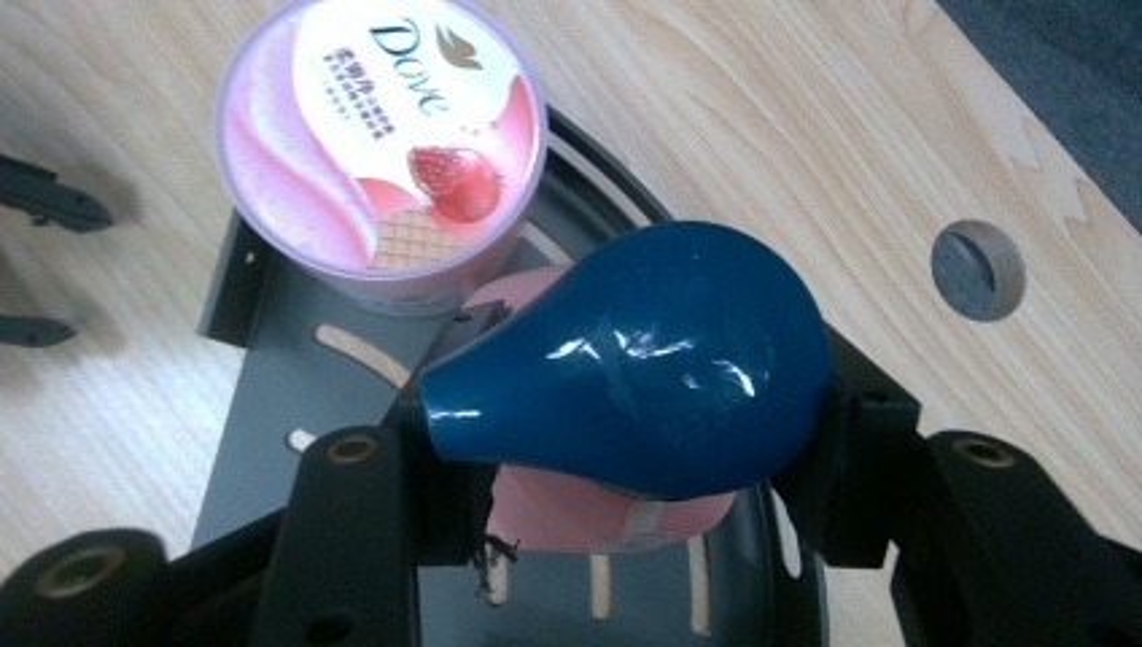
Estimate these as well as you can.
<question>Based on the image, is the glossy dark blue pear-shaped bulb more than 70 mm across?
[A] No
[B] Yes</question>
<answer>[A]</answer>
<question>Going by the image alone, is the pink Dove ice-cream cup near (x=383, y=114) on the right or the left of the glossy dark blue pear-shaped bulb?
[A] left
[B] right</question>
<answer>[A]</answer>
<question>In comparison to the glossy dark blue pear-shaped bulb, how is the pink Dove ice-cream cup placed relative to the camera: closer or farther?
[A] closer
[B] farther</question>
<answer>[B]</answer>
<question>quick one: in the image, would the pink Dove ice-cream cup go down or up to get to the glossy dark blue pear-shaped bulb?
[A] down
[B] up</question>
<answer>[A]</answer>
